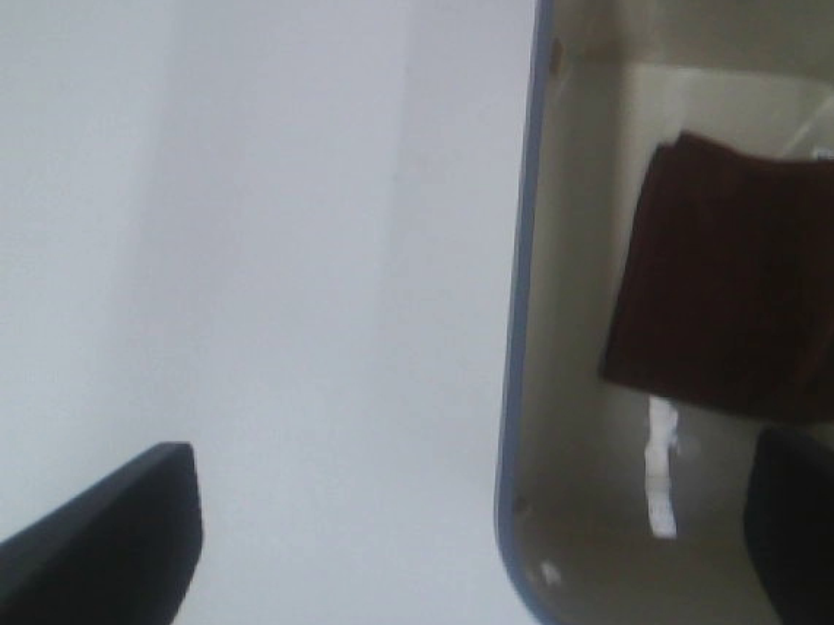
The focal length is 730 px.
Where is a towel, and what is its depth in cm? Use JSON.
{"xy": [741, 316], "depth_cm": 45.7}
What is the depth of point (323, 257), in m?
0.468
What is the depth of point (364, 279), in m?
0.465
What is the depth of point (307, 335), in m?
0.459
